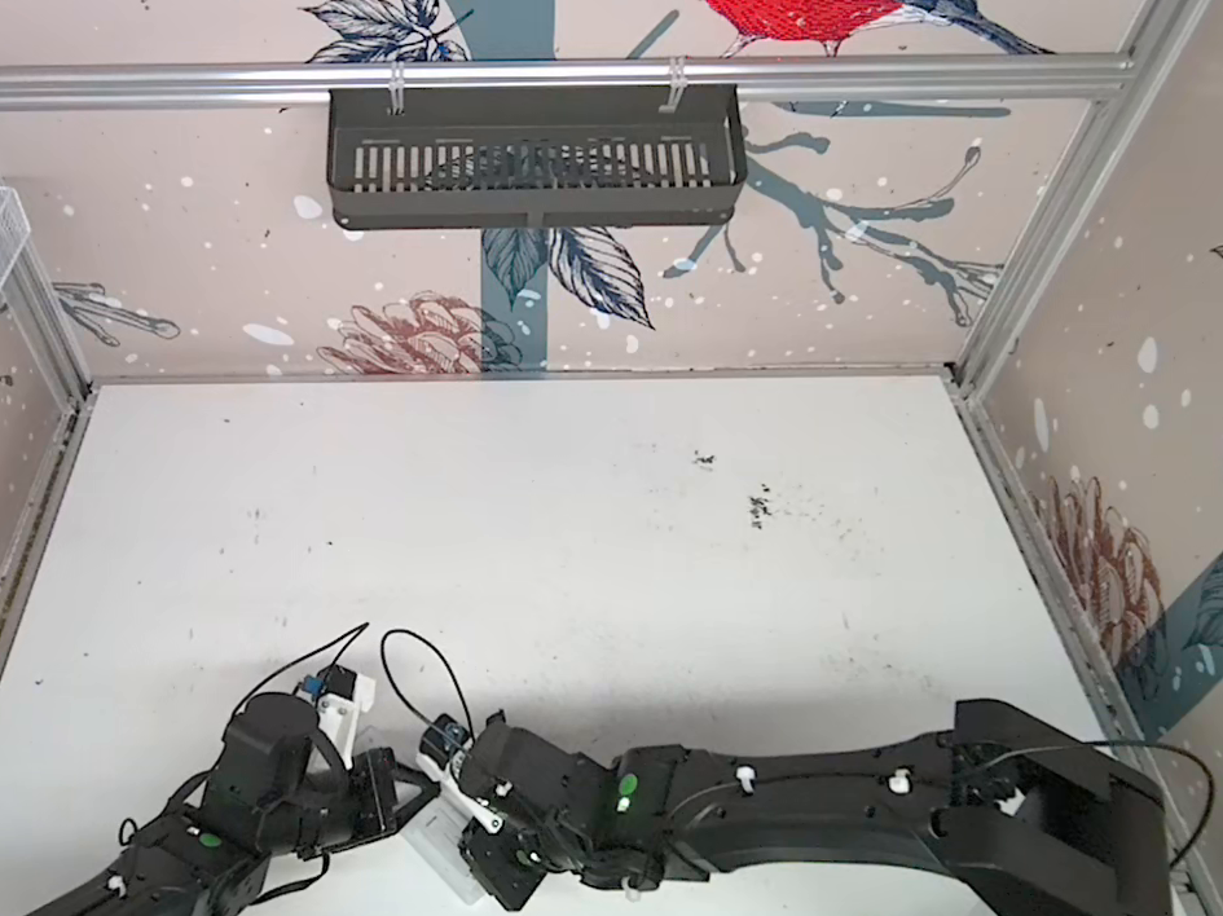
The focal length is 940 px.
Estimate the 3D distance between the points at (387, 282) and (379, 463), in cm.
23.2
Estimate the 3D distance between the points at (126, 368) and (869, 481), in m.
0.98
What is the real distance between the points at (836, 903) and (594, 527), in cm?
44.9
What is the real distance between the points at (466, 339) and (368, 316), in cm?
13.4
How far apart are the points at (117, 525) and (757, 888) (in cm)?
79.8
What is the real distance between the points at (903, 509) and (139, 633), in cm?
87.9
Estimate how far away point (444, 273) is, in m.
1.18
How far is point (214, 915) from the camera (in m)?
0.64
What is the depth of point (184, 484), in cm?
115.1
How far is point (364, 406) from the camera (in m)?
1.24
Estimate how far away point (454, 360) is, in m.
1.28
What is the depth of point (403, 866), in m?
0.85
